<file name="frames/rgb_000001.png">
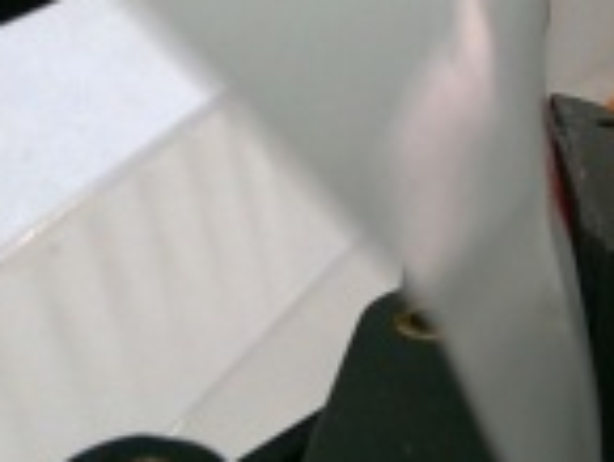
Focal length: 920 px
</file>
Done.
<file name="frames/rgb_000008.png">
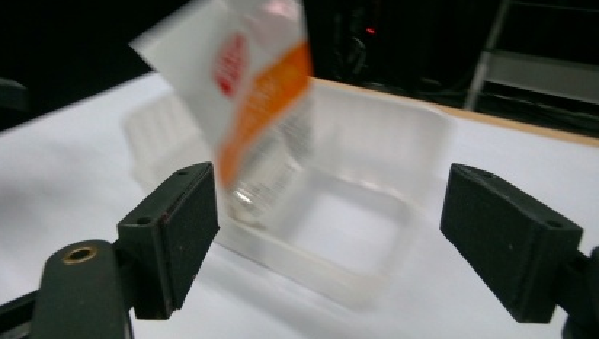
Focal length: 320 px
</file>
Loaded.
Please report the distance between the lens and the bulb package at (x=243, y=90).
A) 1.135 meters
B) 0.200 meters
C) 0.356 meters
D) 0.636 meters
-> B)
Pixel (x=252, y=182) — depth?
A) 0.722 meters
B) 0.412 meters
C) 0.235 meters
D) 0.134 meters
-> C)
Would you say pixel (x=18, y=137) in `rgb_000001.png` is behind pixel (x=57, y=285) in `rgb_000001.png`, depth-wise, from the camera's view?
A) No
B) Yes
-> B)
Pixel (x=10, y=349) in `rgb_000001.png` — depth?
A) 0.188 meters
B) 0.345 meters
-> A)
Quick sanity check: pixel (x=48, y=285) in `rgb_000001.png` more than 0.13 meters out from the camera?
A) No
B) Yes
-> B)
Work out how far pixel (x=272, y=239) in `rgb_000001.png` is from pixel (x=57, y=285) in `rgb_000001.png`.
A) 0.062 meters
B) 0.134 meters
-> A)
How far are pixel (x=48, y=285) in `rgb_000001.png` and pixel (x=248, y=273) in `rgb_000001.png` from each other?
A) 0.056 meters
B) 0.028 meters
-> A)
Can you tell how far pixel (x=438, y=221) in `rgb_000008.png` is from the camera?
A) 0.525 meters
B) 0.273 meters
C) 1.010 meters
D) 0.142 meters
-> B)
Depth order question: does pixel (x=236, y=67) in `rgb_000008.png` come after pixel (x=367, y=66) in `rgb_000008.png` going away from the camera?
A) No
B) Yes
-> A)
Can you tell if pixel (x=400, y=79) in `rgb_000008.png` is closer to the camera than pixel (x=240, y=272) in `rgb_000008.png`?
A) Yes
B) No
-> B)
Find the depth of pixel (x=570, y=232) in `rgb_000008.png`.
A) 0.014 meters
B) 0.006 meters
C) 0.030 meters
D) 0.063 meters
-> D)
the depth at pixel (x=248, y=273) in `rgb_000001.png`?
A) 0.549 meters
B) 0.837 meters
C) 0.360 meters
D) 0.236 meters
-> D)
